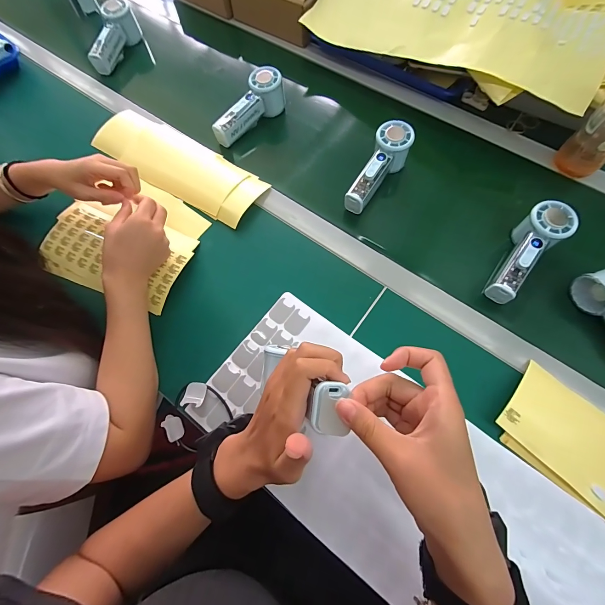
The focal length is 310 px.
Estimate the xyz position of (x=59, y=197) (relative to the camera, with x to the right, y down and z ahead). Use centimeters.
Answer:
(-46.1, -20.0, 59.6)

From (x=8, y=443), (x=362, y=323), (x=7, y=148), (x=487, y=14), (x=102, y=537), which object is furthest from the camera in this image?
(x=7, y=148)

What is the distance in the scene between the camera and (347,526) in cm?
33.3

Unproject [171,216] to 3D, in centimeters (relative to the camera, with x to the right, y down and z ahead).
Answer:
(-19.6, -13.0, 46.9)

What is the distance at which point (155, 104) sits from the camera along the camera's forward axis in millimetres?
766

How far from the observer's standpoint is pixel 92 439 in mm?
317

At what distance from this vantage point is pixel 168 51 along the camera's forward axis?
0.723 metres

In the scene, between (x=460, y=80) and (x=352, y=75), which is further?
(x=352, y=75)

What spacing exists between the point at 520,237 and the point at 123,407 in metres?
0.568

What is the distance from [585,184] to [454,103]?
270mm

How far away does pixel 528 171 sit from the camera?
60.5 cm

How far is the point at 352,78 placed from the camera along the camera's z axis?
654 mm

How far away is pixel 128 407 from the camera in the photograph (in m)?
0.365

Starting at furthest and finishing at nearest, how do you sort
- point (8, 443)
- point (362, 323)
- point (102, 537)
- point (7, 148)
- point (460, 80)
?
point (7, 148) > point (460, 80) > point (362, 323) > point (102, 537) > point (8, 443)

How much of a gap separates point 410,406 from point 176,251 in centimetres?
37.8

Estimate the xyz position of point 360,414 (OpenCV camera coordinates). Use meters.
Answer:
(0.042, 0.080, 0.225)

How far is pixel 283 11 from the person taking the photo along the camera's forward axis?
1.941 ft

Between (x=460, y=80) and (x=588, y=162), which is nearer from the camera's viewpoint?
(x=588, y=162)

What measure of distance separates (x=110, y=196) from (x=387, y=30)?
52.9 cm

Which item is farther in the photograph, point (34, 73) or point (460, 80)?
point (34, 73)

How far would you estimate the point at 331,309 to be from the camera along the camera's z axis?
17.51 inches

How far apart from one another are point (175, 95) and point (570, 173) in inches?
34.32

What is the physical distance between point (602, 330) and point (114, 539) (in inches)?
24.23
